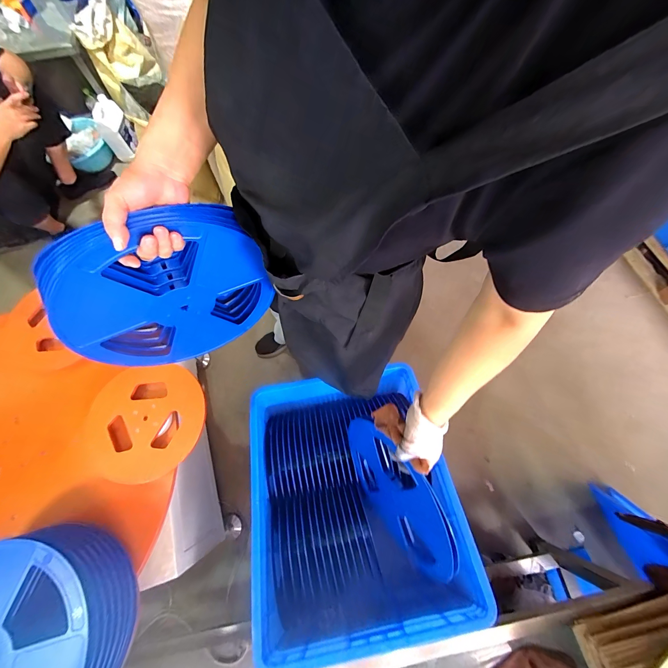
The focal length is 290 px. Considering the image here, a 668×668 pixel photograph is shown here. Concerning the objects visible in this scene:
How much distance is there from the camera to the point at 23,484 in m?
0.69

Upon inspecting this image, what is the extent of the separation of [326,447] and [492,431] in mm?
751

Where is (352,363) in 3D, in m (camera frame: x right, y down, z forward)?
(0.037, 0.057, 0.563)

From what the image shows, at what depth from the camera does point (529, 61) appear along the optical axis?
0.14 m

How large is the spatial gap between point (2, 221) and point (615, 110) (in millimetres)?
2007

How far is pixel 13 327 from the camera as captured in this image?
791mm

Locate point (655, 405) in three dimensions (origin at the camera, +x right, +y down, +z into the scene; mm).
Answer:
(1315, 294, 1193)

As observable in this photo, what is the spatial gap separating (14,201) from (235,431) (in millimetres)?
1223

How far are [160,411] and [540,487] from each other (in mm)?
1299

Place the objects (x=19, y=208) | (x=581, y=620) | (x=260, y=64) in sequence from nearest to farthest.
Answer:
1. (x=260, y=64)
2. (x=581, y=620)
3. (x=19, y=208)

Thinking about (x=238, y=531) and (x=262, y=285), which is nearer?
(x=262, y=285)

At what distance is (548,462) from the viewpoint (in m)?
1.12

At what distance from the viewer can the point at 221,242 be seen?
43.3 centimetres

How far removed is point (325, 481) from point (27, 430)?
762 millimetres

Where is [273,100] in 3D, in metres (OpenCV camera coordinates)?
(-0.045, -0.173, 0.216)

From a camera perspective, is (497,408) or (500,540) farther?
(497,408)

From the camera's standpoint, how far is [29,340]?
77.9 cm

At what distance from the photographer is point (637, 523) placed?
73.1 cm

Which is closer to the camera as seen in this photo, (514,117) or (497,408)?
(514,117)

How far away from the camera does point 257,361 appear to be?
4.154 feet

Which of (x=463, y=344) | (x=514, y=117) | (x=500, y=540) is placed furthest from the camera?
(x=500, y=540)

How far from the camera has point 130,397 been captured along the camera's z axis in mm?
708

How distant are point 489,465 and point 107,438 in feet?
4.16
